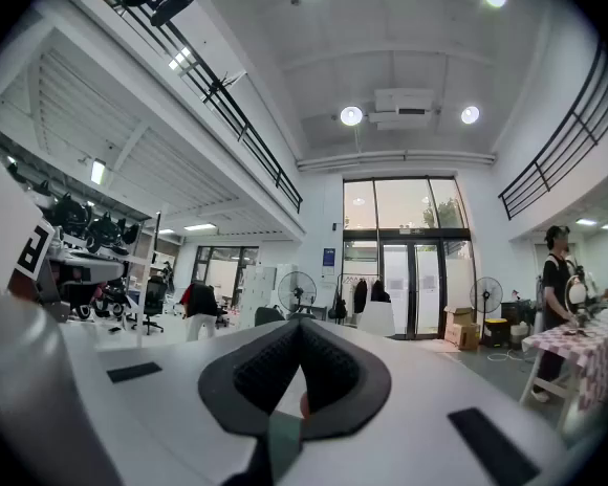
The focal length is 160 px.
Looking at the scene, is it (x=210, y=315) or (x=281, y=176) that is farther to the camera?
(x=281, y=176)

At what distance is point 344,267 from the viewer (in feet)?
13.02

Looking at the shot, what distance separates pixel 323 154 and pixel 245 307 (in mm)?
5169

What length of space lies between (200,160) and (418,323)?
16.682 feet

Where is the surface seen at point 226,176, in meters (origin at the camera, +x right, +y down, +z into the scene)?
(-0.985, -0.852, 1.813)

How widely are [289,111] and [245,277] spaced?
4681 mm

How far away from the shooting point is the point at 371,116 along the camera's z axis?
313.7cm

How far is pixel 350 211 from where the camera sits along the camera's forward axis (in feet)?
14.38

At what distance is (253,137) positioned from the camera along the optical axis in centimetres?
260.7

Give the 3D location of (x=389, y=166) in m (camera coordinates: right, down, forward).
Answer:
(2.472, -2.221, 3.983)

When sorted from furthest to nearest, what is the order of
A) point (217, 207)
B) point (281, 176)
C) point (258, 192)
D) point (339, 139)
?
point (339, 139), point (281, 176), point (217, 207), point (258, 192)

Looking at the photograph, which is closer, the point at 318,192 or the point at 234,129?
the point at 234,129

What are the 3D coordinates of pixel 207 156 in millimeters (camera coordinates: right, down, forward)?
(-1096, -978, 1487)

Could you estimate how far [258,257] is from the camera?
4.62 metres

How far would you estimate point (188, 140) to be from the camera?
48.64 inches

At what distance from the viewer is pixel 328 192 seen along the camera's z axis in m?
4.53

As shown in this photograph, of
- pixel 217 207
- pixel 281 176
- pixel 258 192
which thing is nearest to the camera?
pixel 258 192

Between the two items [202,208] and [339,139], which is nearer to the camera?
[202,208]

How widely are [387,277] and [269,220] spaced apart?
10.021 feet

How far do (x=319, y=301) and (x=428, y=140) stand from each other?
560.7cm

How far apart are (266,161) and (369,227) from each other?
9.904 feet

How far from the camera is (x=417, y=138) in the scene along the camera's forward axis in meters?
3.69

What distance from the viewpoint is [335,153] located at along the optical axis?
4.64m
